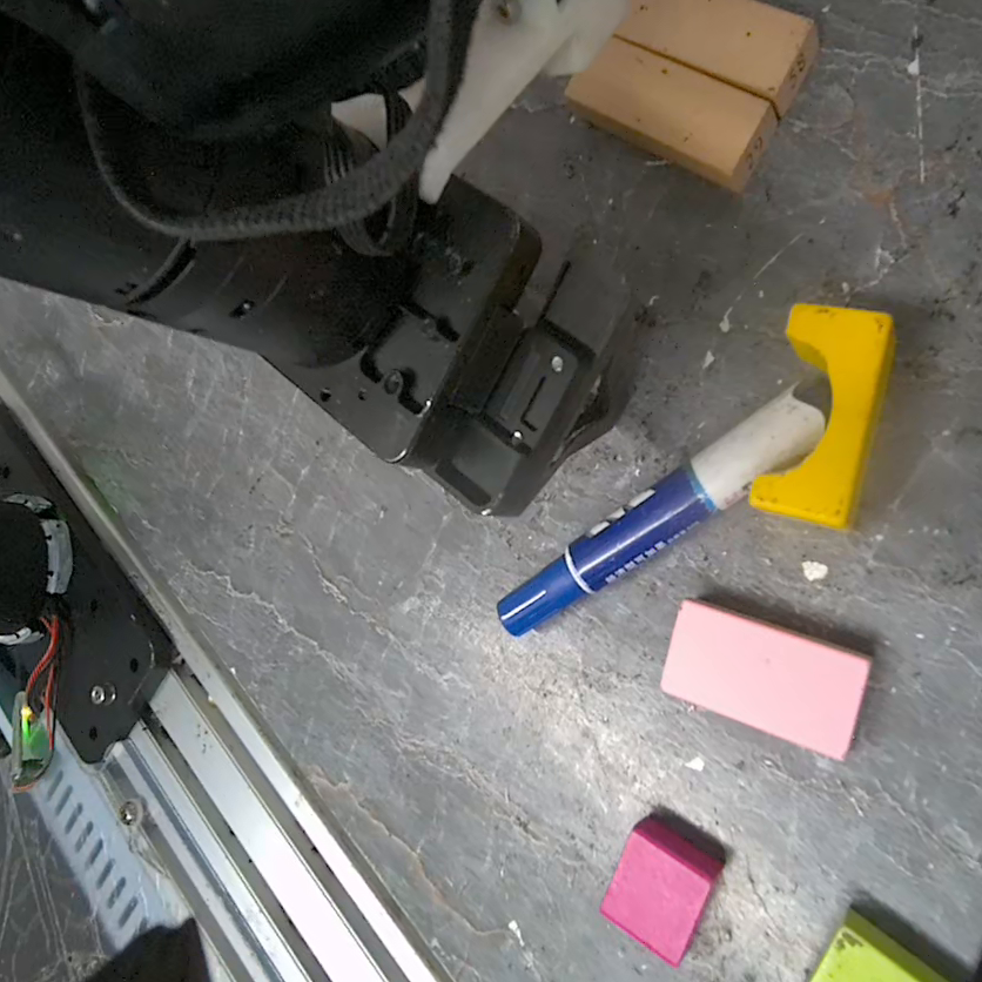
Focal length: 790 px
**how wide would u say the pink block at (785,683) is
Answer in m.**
0.029 m

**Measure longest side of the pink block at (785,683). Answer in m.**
0.059 m

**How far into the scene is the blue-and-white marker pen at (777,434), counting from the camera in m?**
0.241 m

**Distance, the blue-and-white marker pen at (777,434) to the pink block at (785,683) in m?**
0.071 m

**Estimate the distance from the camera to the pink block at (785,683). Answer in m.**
0.238 m

